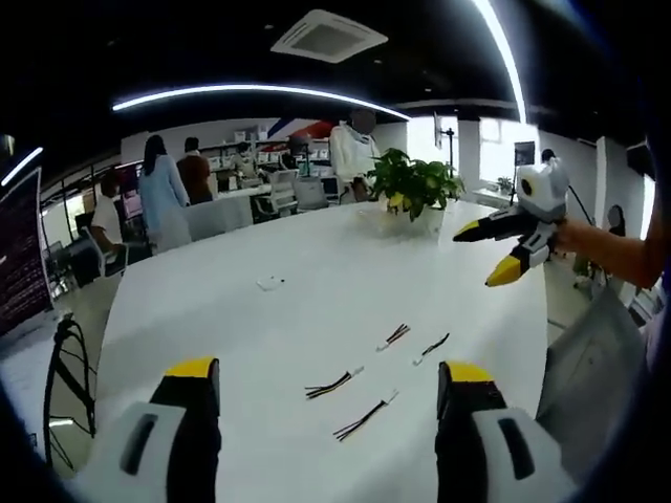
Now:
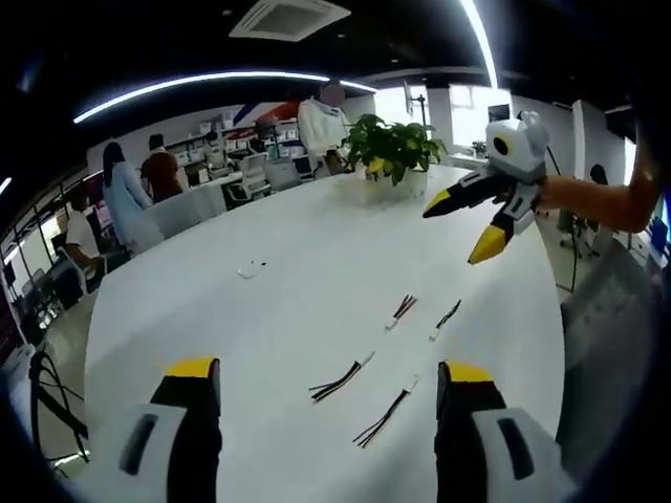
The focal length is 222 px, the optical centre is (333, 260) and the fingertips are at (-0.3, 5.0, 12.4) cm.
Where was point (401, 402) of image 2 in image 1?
[378, 411]
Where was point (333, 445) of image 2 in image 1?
[318, 438]
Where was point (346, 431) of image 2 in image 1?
[329, 426]
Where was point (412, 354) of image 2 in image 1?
[396, 373]
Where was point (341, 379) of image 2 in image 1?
[333, 384]
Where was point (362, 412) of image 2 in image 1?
[344, 413]
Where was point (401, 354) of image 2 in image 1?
[386, 372]
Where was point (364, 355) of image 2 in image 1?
[354, 367]
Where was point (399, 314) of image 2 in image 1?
[392, 339]
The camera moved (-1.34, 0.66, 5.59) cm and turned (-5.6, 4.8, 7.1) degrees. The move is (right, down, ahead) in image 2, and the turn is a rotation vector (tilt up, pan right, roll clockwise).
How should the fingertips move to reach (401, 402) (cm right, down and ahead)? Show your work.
Match in image 1: (378, 411)
Lens distortion: too large to triangulate
Depth by eye ≈ 19.0 cm
Right of the camera ≈ 7.1 cm
Down from the camera ≈ 15.0 cm
Offset = (right, down, depth) - fingertips = (7.1, 15.0, 19.0) - (-0.3, 5.0, 12.4) = (7.4, 10.0, 6.6) cm
Between the fingers? no
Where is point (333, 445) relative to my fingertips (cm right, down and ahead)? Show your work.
Match in image 1: (318, 438)
Lens distortion: too large to triangulate
Depth by eye ≈ 15.7 cm
Right of the camera ≈ 0.0 cm
Down from the camera ≈ 17.8 cm
Offset = (right, down, depth) - fingertips = (0.0, 17.8, 15.7) - (-0.3, 5.0, 12.4) = (0.3, 12.8, 3.3) cm
Between the fingers? no
